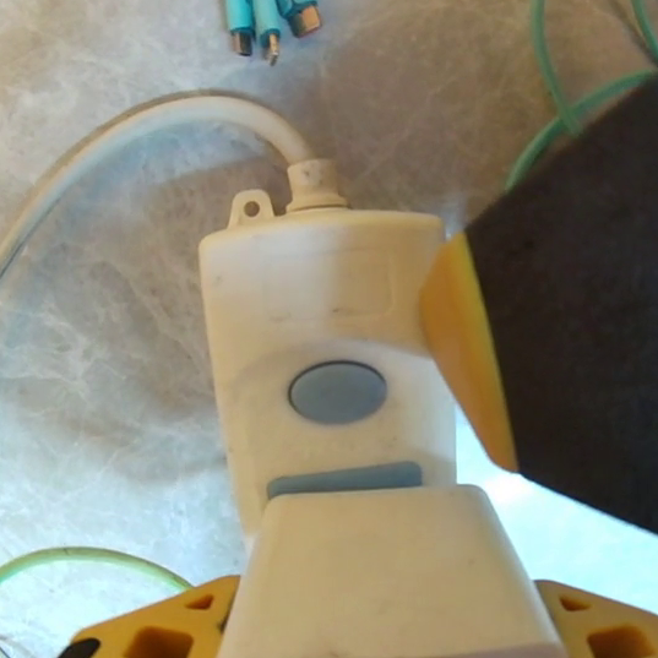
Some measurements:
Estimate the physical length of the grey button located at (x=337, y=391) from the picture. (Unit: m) 0.019 m
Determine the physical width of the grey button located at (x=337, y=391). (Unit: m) 0.013 m
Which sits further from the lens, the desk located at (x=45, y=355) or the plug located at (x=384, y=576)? the desk
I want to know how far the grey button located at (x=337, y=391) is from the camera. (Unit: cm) 10.0 cm
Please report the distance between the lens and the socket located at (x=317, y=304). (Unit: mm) 97 mm
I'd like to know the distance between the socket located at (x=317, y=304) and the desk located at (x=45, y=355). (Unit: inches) 3.6 in
